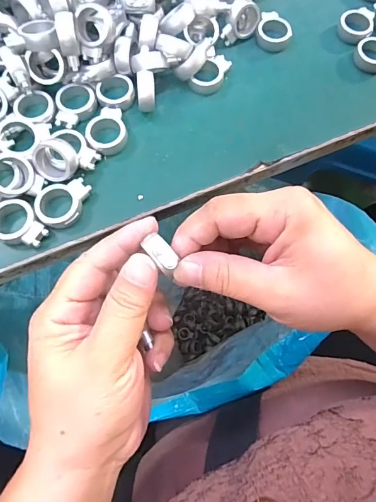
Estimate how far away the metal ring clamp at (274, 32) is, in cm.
29.8
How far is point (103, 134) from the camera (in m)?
0.25
